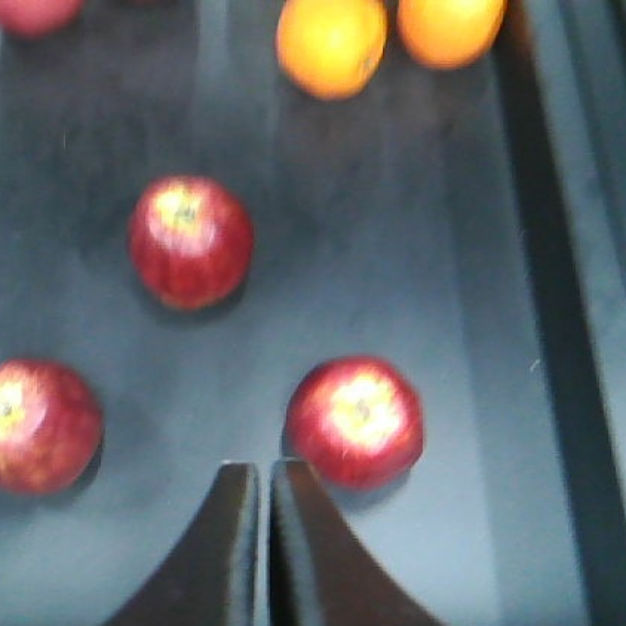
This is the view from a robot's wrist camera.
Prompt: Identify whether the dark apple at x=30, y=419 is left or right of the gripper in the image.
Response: left

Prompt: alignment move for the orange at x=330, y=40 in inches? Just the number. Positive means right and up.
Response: 1.8, 2.9

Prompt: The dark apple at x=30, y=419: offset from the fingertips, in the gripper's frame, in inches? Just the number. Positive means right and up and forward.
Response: -4.6, -4.1, 9.0

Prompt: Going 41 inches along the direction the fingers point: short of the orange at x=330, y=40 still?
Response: No

